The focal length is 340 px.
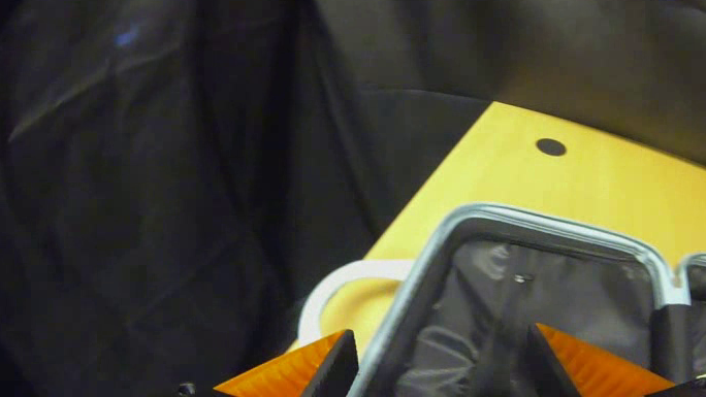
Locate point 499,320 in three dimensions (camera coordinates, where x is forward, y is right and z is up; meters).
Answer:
(0.236, 0.115, -0.117)

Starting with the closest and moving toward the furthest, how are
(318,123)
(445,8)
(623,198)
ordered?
1. (623,198)
2. (445,8)
3. (318,123)

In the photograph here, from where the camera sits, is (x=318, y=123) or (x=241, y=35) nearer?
(x=241, y=35)

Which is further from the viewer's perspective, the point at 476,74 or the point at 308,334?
the point at 476,74

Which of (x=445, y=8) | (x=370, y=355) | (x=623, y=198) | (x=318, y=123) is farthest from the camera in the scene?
(x=318, y=123)

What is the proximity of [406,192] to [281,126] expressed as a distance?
419mm

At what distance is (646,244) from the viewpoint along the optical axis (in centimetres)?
21.8

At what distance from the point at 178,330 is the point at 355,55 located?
0.751 meters

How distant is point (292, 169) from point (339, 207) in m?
0.208

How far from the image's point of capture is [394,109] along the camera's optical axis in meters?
0.755

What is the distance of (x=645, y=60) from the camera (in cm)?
35.3

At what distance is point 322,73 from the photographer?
70.4cm

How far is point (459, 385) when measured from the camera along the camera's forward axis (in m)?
0.195

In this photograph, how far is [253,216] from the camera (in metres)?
0.686

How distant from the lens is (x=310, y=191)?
0.817 meters

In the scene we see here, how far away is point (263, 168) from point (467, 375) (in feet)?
1.942

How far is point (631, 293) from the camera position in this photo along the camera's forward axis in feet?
0.676

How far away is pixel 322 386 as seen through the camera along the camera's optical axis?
0.095 m

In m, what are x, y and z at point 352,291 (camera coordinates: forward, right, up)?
(0.281, -0.003, -0.092)

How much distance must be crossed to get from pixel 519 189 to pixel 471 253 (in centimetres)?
18.3

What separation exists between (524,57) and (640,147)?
12.53 inches

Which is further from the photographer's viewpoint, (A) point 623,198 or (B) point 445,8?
(B) point 445,8

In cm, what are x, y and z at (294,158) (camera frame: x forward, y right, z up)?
(75.2, -13.7, 10.3)
